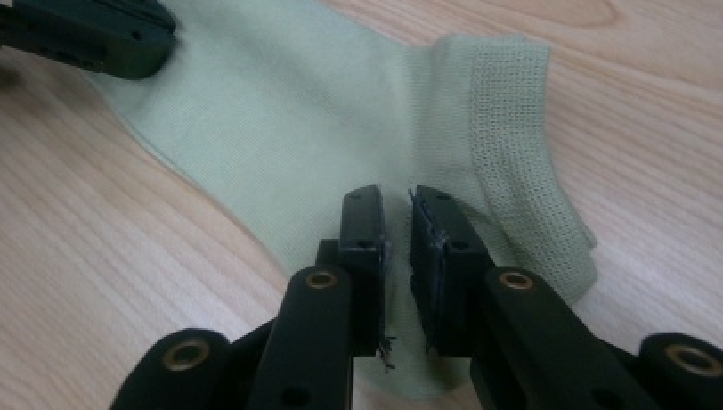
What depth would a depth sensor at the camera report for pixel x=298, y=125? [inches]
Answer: About 5.0 inches from the camera.
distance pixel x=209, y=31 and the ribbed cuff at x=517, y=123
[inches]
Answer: 4.5 inches or so.
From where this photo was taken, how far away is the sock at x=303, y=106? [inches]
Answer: Looks like 5.1 inches.
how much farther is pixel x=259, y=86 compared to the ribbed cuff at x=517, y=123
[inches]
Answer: I'd say 1.7 inches.
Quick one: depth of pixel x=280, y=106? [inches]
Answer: About 5.1 inches from the camera.
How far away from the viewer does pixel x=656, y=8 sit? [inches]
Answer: About 4.9 inches from the camera.
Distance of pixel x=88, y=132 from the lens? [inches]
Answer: Roughly 5.5 inches.
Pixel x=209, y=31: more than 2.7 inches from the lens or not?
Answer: Yes
